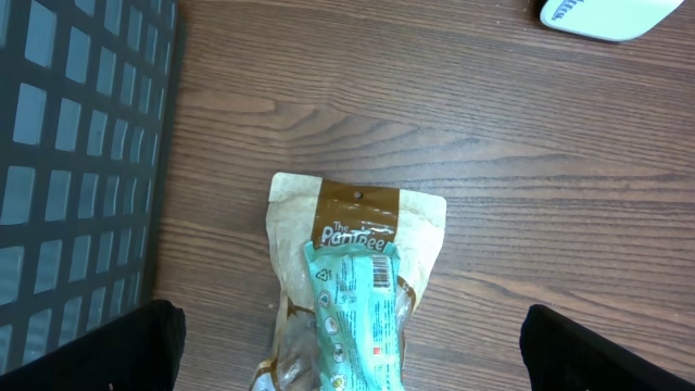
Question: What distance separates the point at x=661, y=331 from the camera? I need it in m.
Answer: The camera is 0.309 metres from the point at x=661, y=331.

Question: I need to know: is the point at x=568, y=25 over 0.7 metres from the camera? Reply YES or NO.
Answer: NO

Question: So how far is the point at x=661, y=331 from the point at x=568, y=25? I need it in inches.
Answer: Around 11.0 inches.

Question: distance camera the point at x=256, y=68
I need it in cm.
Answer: Depth: 32.0 centimetres.

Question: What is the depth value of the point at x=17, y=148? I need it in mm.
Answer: I'd estimate 151 millimetres.

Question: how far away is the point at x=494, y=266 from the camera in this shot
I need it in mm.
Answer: 313 millimetres.

